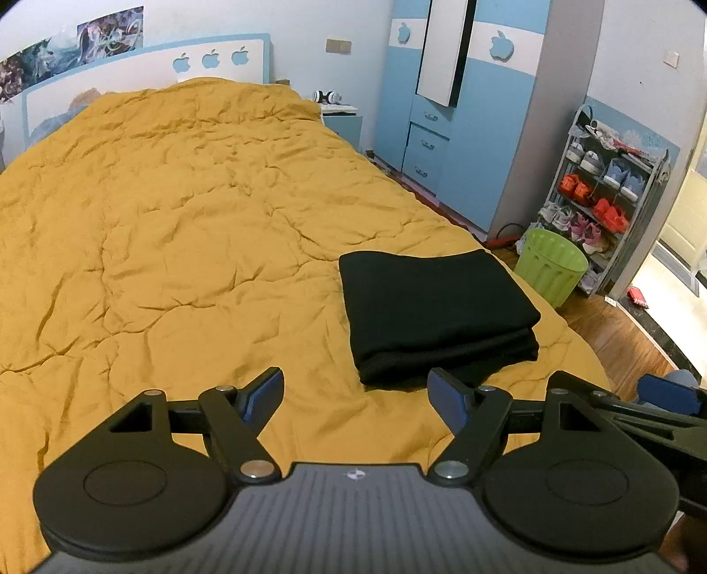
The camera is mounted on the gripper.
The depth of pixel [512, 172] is 1384 millimetres.
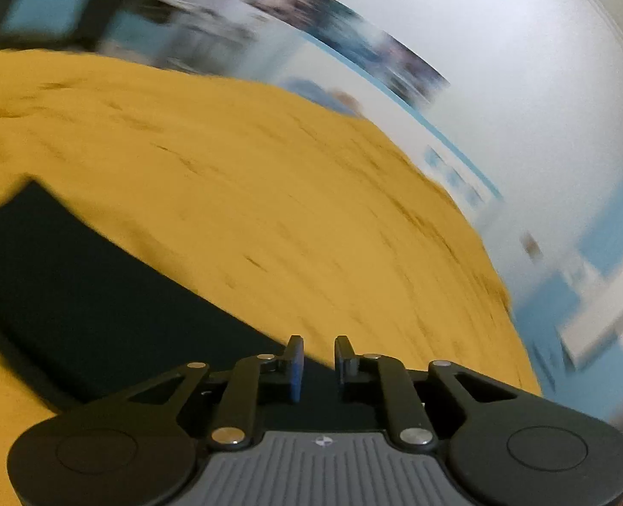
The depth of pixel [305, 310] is 333 millimetres.
